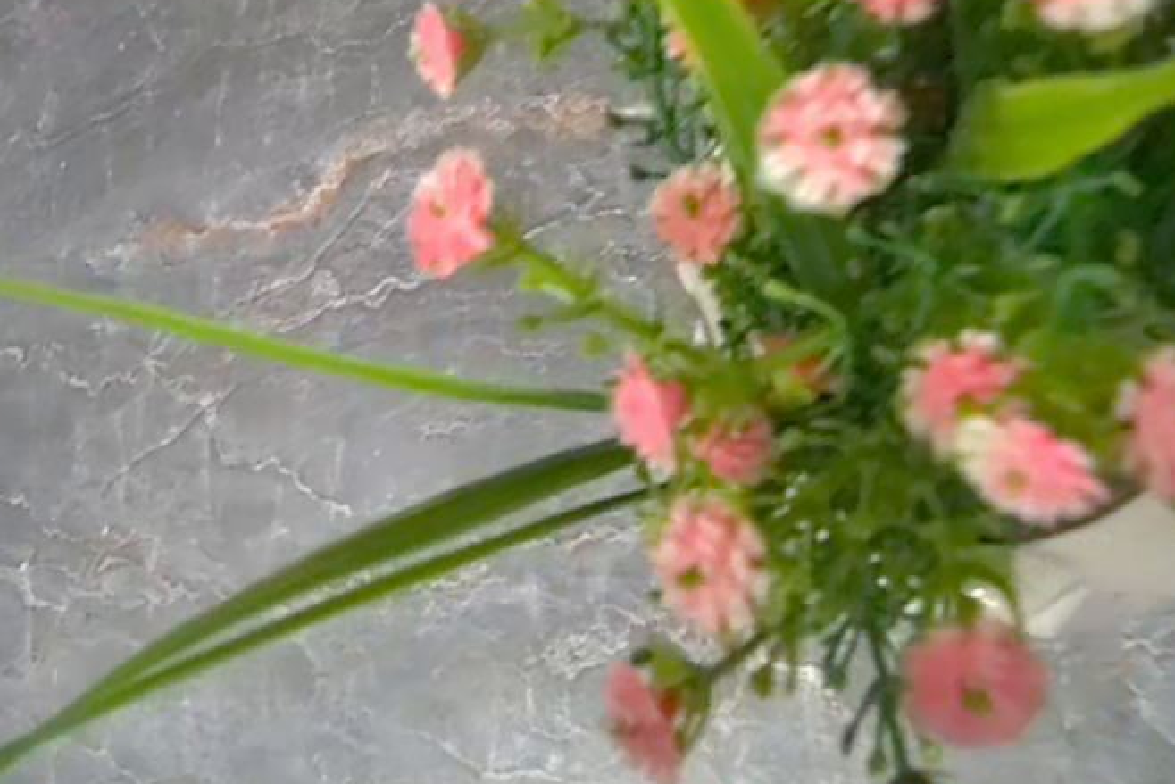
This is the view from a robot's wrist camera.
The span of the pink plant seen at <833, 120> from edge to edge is 0.4 in.
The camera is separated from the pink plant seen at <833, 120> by 3.8 in.
